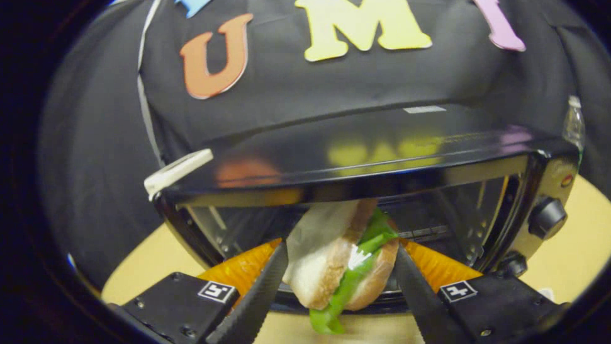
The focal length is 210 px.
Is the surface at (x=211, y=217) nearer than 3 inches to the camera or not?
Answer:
No
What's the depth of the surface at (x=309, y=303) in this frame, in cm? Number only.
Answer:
11.4
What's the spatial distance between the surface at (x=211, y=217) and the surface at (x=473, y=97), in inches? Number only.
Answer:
24.0
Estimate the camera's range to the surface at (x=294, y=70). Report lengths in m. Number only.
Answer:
0.482
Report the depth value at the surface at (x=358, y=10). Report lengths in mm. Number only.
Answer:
351
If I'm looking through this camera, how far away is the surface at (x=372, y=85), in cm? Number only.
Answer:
43.8
